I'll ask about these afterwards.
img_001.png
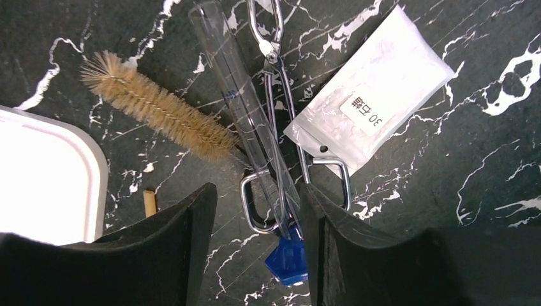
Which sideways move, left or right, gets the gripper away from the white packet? Left
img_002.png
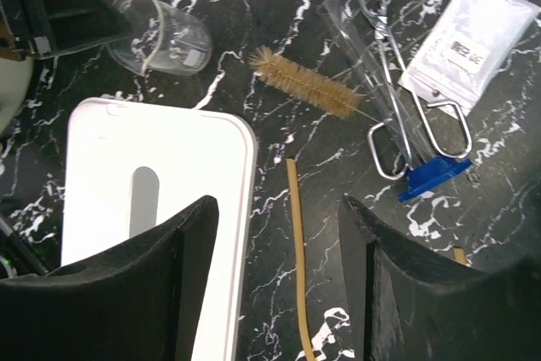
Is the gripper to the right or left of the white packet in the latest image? Left
